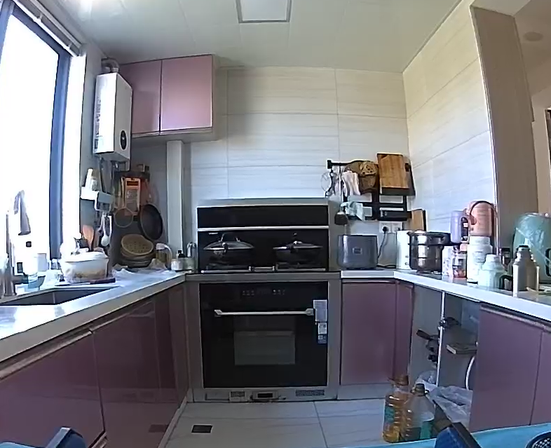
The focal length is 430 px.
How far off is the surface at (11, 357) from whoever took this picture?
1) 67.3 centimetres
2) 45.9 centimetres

1

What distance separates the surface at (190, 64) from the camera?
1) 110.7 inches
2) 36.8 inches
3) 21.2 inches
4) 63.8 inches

1

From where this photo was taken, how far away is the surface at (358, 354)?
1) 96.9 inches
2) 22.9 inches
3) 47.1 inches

1

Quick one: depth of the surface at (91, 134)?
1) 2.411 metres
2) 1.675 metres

1

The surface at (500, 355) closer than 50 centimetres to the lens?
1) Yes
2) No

2

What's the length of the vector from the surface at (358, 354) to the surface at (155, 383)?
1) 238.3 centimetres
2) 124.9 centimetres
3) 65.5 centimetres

2

